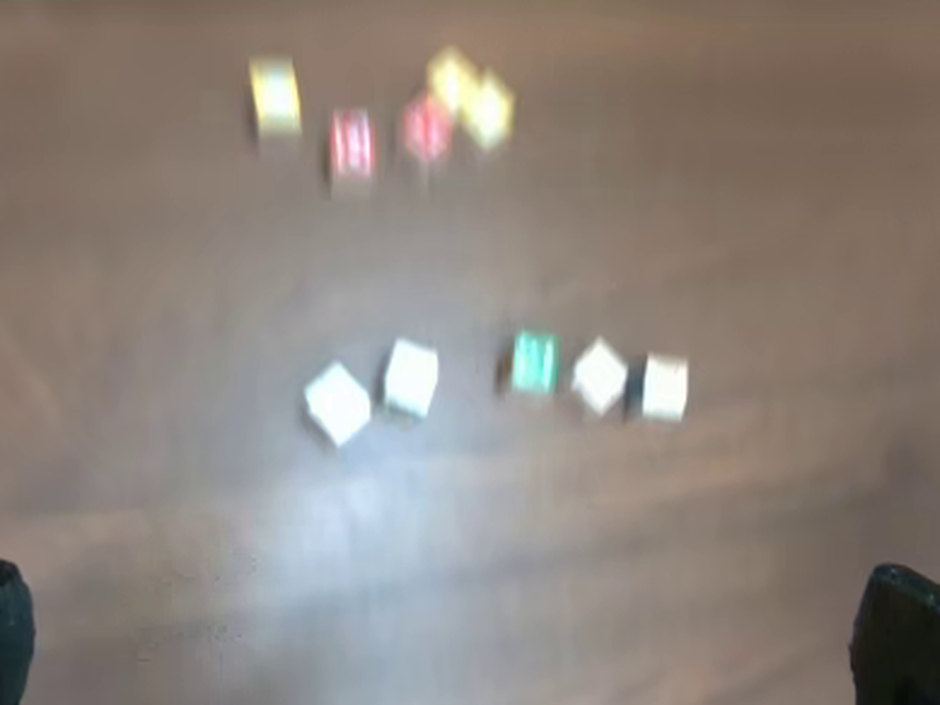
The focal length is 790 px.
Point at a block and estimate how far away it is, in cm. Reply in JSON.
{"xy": [339, 401], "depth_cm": 48.3}
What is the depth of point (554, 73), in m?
0.631
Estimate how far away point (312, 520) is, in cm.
48.7
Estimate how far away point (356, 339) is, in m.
0.528
